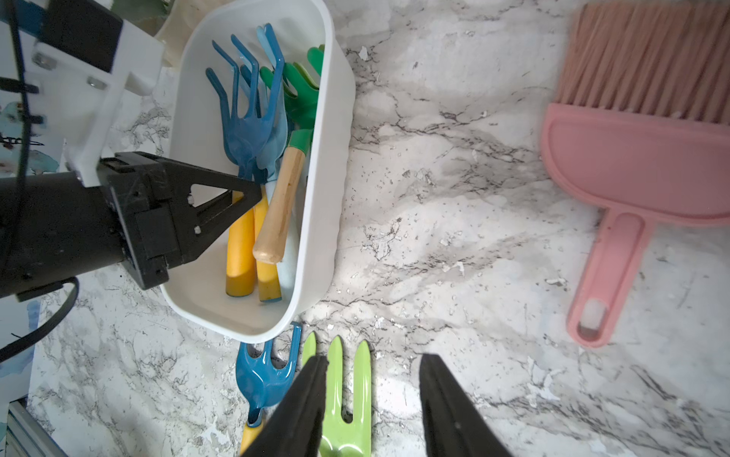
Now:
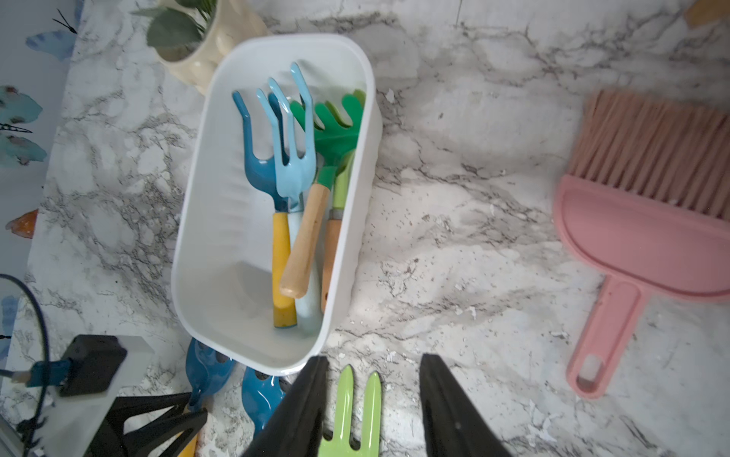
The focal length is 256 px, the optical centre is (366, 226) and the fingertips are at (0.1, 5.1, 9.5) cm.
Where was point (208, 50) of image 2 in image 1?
[174, 25]
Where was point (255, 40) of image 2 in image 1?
[220, 8]
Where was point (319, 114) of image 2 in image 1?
[290, 79]
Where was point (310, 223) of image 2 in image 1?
[283, 186]
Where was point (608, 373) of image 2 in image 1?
[612, 317]
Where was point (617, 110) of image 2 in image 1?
[604, 22]
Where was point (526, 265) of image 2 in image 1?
[515, 210]
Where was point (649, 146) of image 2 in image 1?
[643, 56]
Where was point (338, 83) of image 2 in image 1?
[307, 46]
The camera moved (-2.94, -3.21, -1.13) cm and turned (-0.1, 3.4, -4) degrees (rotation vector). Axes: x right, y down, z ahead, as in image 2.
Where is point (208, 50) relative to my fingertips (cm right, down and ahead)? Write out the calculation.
Match in image 1: (174, 25)
Lens distortion: small
With the camera's turn undone = (174, 25) rotated by (0.1, -3.4, 4) degrees = (164, 1)
Shift in y = 1 − 50 = -49 px
Pixels from centre = 1 − 226 = -225 px
Depth = (focal length × move down − pixels from centre × move ahead) ÷ shift = (256 × (-3.21) − (-225) × (-1.13)) ÷ (-49) = (-821.76 − 254.25) ÷ (-49) = -1076.01 ÷ (-49) = 22.0 cm
Right of the camera ≈ -13.7 cm
Down from the camera ≈ -14.2 cm
Offset = (right, down, depth) − fingertips = (-13.7, -14.2, 22.0) − (0.1, 5.1, 9.5) = (-13.8, -19.3, 12.5) cm
Between the fingers? no
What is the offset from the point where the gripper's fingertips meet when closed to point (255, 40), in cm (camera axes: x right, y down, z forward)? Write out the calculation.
Match in image 1: (220, 8)
Lens distortion: small
With the camera's turn undone = (220, 8) rotated by (0.1, -3.4, 4) degrees = (215, -11)
Shift in y = -11 − 40 = -51 px
Pixels from centre = -11 − 226 = -237 px
Depth = (focal length × move down − pixels from centre × move ahead) ÷ shift = (256 × (-3.21) − (-237) × (-1.13)) ÷ (-51) = (-821.76 − 267.81) ÷ (-51) = -1089.57 ÷ (-51) = 21.4 cm
Right of the camera ≈ -9.3 cm
Down from the camera ≈ -14.6 cm
Offset = (right, down, depth) − fingertips = (-9.3, -14.6, 21.4) − (0.1, 5.1, 9.5) = (-9.4, -19.7, 11.9) cm
Between the fingers? no
